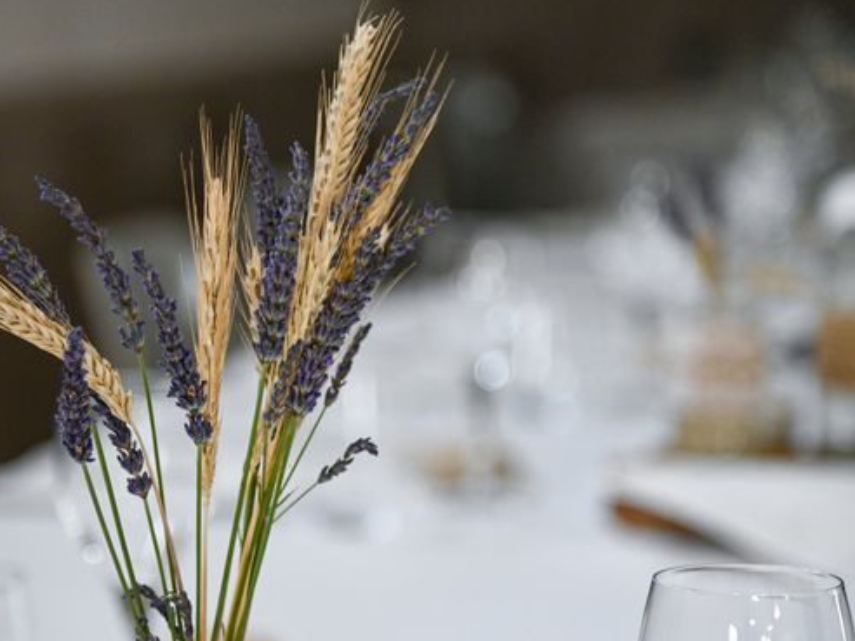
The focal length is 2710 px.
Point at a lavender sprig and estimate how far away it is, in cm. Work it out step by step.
Position in the image: (282, 261)
Edges: (265, 360), (303, 148)
Size in pixels = sqrt((303 - 265)**2 + (360 - 148)**2) = 215 px
Actual size ~ 6.3 cm
Distance from the camera = focal length * actual size / size in pixels = 2710 * 6.3 / 215 = 79.4 cm
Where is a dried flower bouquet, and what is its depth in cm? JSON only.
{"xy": [289, 337], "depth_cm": 82.1}
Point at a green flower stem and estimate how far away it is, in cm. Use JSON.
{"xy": [233, 528], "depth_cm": 82.5}
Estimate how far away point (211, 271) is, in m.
0.82
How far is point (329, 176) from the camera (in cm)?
81.0
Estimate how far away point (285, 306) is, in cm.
79.8
